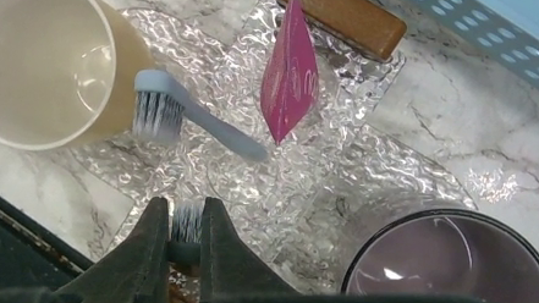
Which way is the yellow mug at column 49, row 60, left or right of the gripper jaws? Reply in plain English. Pretty sure it's left.
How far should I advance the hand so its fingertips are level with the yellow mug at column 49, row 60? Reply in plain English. 138 millimetres from the fingertips.
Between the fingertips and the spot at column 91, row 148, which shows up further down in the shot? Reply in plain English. In the shot, the fingertips appear further down.
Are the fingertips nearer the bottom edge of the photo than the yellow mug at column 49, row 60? Yes.
